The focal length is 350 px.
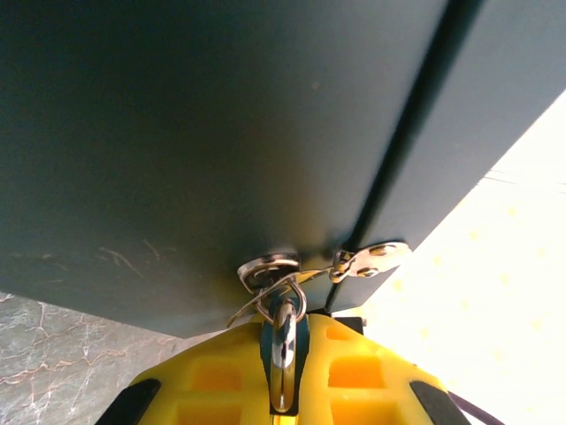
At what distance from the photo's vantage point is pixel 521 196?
2.298 feet

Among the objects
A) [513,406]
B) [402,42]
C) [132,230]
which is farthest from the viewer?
[513,406]

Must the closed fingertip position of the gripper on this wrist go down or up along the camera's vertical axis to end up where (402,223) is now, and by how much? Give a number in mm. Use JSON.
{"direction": "up", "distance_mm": 33}

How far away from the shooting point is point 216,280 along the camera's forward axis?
0.08 m

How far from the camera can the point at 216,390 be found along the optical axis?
0.07 meters

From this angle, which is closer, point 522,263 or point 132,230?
point 132,230

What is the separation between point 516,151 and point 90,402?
0.75 m

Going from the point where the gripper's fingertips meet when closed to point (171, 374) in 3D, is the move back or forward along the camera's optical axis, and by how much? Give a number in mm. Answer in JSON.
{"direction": "back", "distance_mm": 28}

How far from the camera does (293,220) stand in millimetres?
63

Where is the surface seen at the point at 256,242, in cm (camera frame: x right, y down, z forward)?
(-0.4, 0.6, 6.7)

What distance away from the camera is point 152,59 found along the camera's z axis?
0.107ft

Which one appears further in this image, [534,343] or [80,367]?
[534,343]

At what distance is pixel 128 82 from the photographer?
0.03m

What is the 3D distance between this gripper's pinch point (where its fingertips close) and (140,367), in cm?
18.3

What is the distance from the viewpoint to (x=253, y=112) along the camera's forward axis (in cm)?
4.0

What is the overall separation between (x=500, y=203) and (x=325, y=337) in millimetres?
772

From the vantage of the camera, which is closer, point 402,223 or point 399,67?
point 399,67

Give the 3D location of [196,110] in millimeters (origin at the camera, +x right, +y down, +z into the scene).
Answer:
(-9, -11, 38)

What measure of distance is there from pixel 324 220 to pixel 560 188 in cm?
82.1

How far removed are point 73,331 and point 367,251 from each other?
158 mm

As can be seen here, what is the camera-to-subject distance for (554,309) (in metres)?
0.62

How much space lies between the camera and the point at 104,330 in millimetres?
190

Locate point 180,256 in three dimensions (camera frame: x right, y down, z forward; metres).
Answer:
(-0.019, 0.008, 0.068)

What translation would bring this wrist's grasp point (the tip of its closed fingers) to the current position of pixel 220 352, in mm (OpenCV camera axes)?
(-14, -5, -20)

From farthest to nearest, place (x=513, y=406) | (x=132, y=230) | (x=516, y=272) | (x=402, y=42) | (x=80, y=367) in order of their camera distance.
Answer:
(x=516, y=272) → (x=513, y=406) → (x=80, y=367) → (x=132, y=230) → (x=402, y=42)
